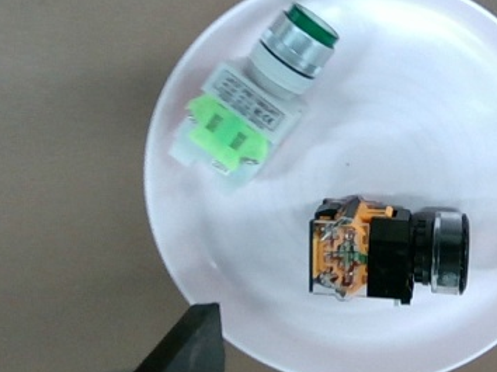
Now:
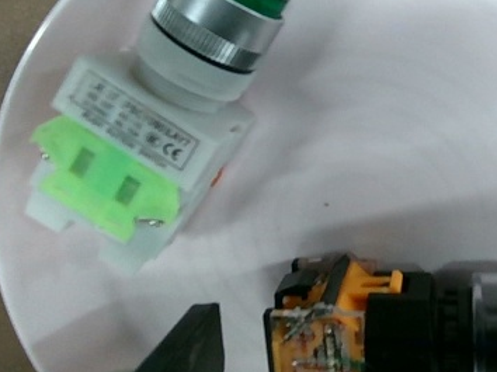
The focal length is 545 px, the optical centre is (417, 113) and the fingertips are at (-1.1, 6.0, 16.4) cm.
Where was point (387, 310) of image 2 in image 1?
[382, 224]
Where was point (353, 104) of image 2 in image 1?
[368, 102]
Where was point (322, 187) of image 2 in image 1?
[346, 153]
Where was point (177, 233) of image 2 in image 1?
[253, 176]
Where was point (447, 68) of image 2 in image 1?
[428, 84]
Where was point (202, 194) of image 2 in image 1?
[275, 150]
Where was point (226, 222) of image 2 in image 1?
[283, 172]
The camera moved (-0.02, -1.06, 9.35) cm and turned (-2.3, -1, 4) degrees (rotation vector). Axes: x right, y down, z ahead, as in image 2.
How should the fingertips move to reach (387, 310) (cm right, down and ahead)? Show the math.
Same point in image 1: (382, 224)
Lens distortion: small
Corrected for the turn = (382, 224) rotated by (2.3, 1, -4) degrees = (399, 203)
Shift in y = 203 - 310 = -107 px
Pixels from centre = 203 - 113 = 90 px
Depth = (focal length * move down - pixels from centre * move ahead) / shift = (545 * (-1.06) - 90 * 9.35) / (-107) = (-577.7 - 841.5) / (-107) = -1419.2 / (-107) = 13.3 cm
Right of the camera = (x - centre x) * depth / focal length = (387 - 417) * 13.3 / 545 = -0.7 cm
Down from the camera = (y - centre y) * depth / focal length = (310 - 113) * 13.3 / 545 = 4.8 cm
From the fingertips = (right, down, depth) - fingertips = (-0.7, 4.8, 13.3) - (-1.1, 6.0, 16.4) = (0.4, -1.2, -3.1) cm
If I closed now, would that point be between the fingertips? maybe
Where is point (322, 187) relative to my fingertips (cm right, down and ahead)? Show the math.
Same point in image 1: (346, 153)
Lens distortion: small
Corrected for the turn = (346, 153) rotated by (2.3, 1, -4) degrees = (358, 136)
Shift in y = 136 - 187 = -51 px
Pixels from centre = 136 - 113 = 23 px
Depth = (focal length * move down - pixels from centre * move ahead) / shift = (545 * (-1.06) - 23 * 9.35) / (-51) = (-577.7 - 215.05) / (-51) = -792.75 / (-51) = 15.5 cm
Right of the camera = (x - centre x) * depth / focal length = (322 - 417) * 15.5 / 545 = -2.7 cm
Down from the camera = (y - centre y) * depth / focal length = (187 - 113) * 15.5 / 545 = 2.1 cm
From the fingertips = (right, down, depth) - fingertips = (-2.7, 2.1, 15.5) - (-1.1, 6.0, 16.4) = (-1.6, -3.9, -0.9) cm
If I closed now, would that point be between the fingertips? no
